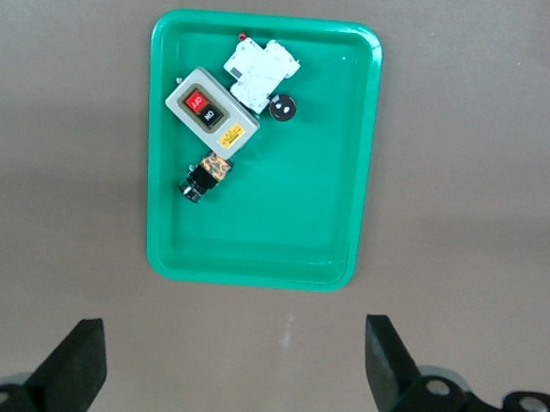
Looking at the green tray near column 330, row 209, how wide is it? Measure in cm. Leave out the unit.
26.6

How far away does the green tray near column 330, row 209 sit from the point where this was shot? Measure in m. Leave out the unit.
0.568

